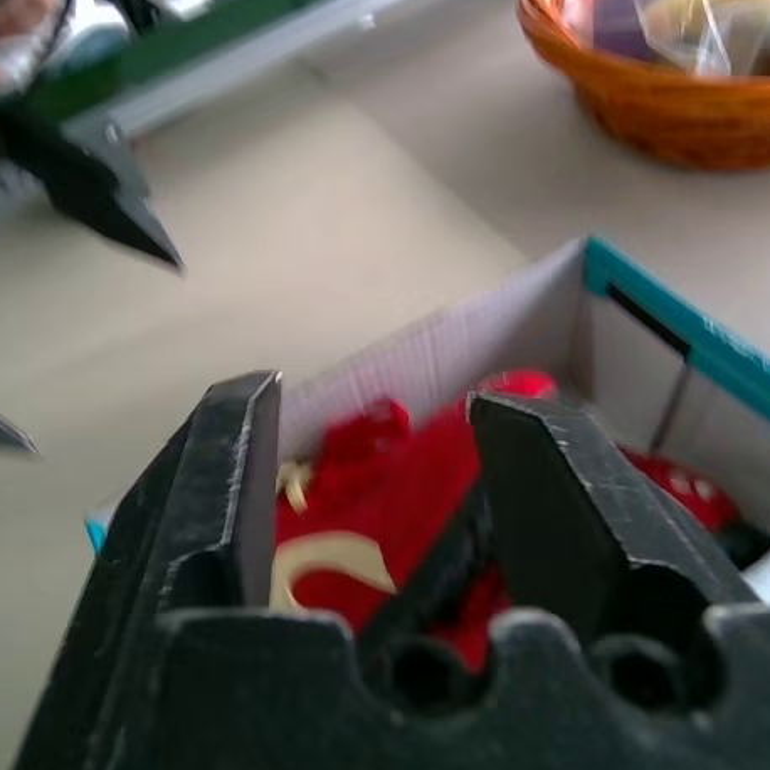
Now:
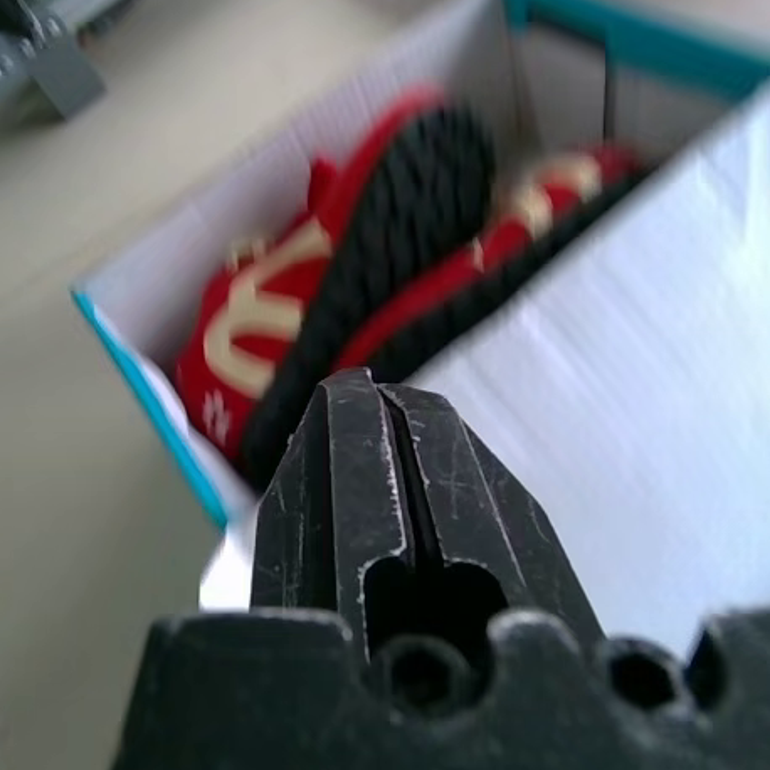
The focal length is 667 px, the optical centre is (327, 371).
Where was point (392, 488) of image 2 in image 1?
on the gripper
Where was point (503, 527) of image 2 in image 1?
on the gripper
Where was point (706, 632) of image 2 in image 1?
on the gripper
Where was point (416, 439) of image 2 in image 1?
on the gripper
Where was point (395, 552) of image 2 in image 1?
on the gripper
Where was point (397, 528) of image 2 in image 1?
on the gripper
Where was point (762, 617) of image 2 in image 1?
on the gripper
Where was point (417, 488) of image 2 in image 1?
on the gripper
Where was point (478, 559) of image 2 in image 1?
on the gripper
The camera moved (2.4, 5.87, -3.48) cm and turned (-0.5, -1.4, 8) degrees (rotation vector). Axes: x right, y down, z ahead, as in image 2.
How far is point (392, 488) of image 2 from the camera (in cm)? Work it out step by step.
Same point in image 1: it moves with the camera, so can't triangulate
Estimated depth ≈ 6.6 cm
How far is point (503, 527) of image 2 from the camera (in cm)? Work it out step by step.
Same point in image 1: it moves with the camera, so can't triangulate
Estimated depth ≈ 6.5 cm
